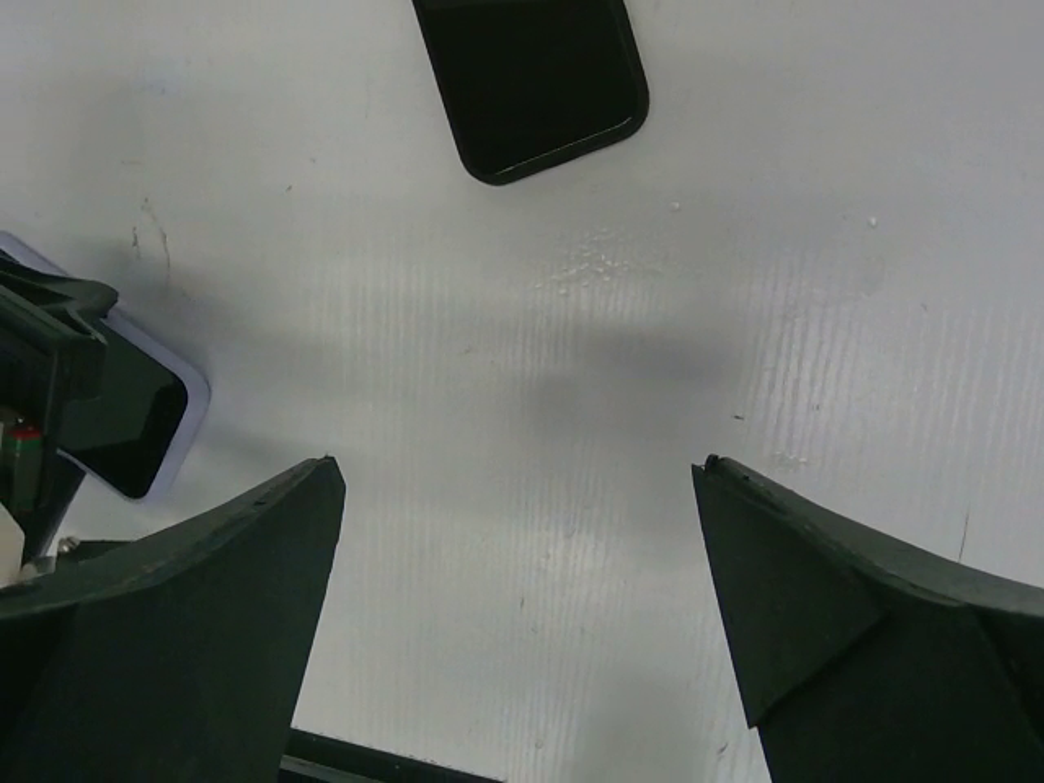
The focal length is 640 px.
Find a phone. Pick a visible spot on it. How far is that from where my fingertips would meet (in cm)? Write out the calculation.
Where the fingertips would meet: at (518, 471), depth ≈ 14.9 cm
Phone: at (542, 77), depth ≈ 23.8 cm
Forward = object depth - fingertip depth = 23.8 - 14.9 = 8.9 cm
Right of the fingertips ≈ 0.8 cm
Down from the fingertips ≈ -13.8 cm
Straight-line distance = sqrt(forward^2 + right^2 + down^2) = sqrt(8.9^2 + 0.8^2 + (-13.8)^2) = 16.4 cm
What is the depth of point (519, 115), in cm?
24.2
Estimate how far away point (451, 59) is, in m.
0.25
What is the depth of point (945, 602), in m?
0.07
